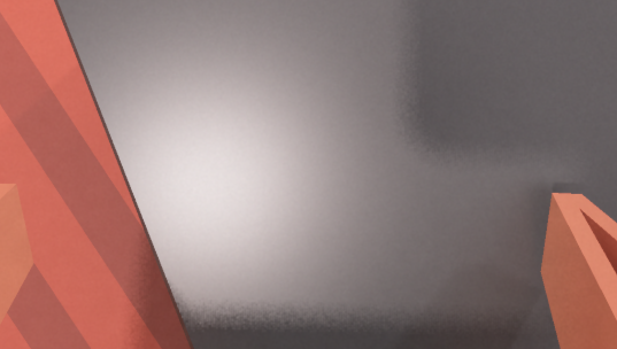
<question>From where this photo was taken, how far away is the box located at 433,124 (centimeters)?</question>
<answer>11.8 cm</answer>
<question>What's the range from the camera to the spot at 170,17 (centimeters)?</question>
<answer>12.1 cm</answer>
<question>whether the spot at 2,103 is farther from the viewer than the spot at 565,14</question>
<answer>yes</answer>
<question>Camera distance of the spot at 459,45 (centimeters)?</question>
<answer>11.7 cm</answer>
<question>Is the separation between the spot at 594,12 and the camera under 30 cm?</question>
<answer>yes</answer>
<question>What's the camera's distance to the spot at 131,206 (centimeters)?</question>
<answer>17.0 cm</answer>
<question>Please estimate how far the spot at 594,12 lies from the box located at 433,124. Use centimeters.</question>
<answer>3.0 cm</answer>
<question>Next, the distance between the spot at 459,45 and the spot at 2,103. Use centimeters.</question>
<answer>10.3 cm</answer>
